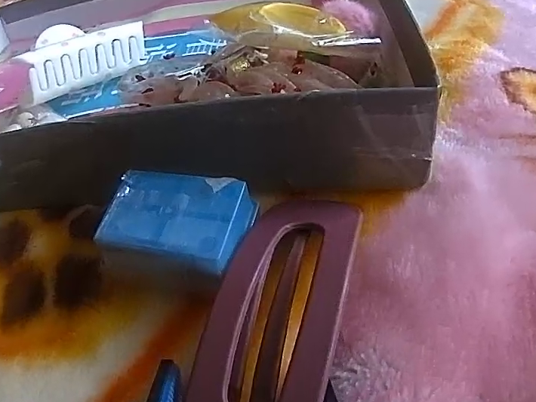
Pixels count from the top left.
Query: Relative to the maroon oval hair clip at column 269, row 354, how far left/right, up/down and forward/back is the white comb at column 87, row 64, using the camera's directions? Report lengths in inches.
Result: 3.3 in left, 4.8 in up and 3.9 in forward
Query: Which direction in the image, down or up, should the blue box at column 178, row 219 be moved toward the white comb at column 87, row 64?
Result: Up
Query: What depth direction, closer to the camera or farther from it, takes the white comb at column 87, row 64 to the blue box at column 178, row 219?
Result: Closer
